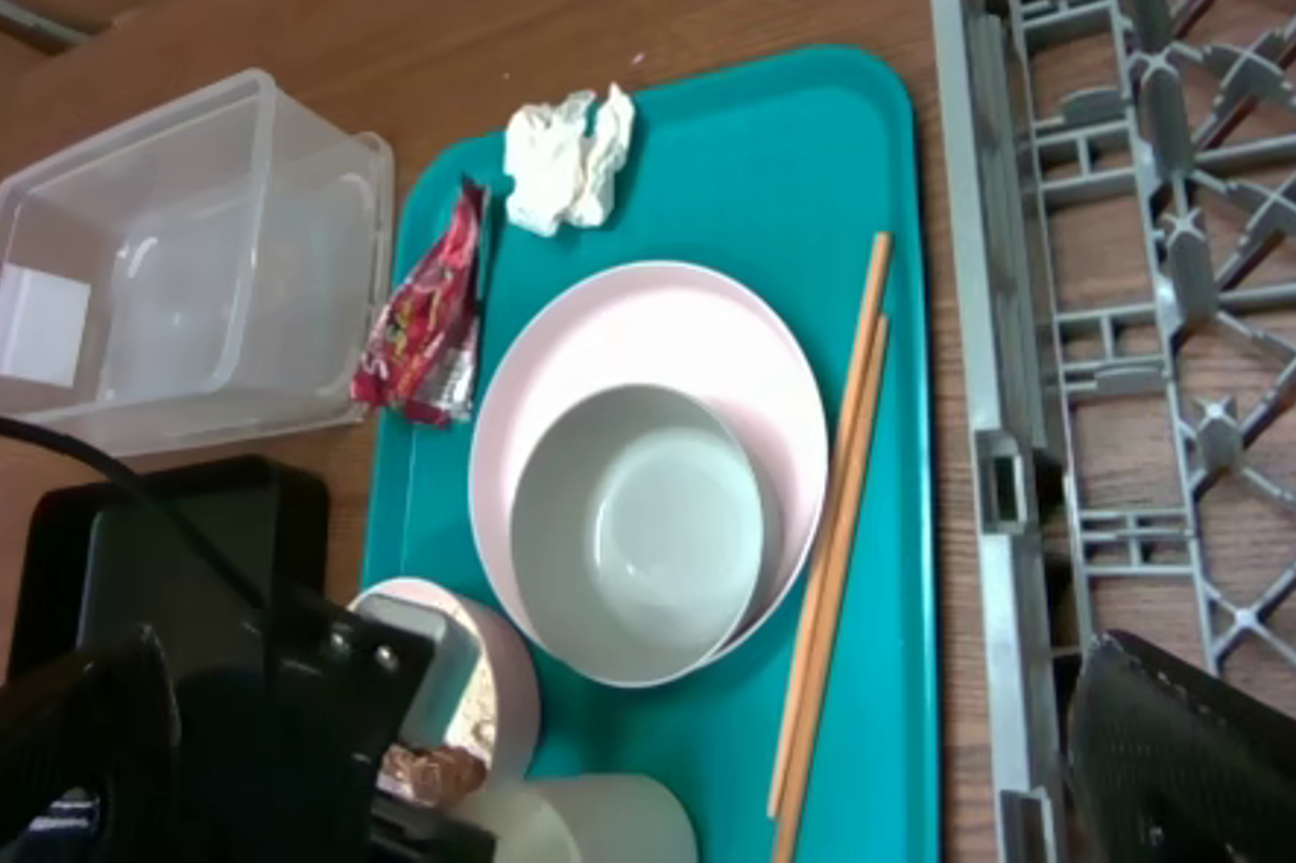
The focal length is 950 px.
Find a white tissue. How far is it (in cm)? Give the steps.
Pixel: (563, 162)
Edge pixels: (566, 101), (574, 223)
Apparent size = √((574 − 566)² + (223 − 101)²) = 122 px
True size ≈ 6.0 cm
Distance = focal length × true size / apparent size = 950 × 6.0 / 122 = 46.7 cm
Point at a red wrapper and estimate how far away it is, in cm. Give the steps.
Pixel: (413, 378)
Edge pixels: (404, 414), (485, 188)
Apparent size = √((485 − 404)² + (414 − 188)²) = 240 px
True size ≈ 12.8 cm
Distance = focal length × true size / apparent size = 950 × 12.8 / 240 = 50.7 cm
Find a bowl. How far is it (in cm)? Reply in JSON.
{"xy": [636, 516], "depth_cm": 43.5}
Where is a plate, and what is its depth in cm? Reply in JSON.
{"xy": [656, 323], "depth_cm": 44.8}
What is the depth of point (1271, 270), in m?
0.319
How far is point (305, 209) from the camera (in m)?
0.531
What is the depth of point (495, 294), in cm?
52.3
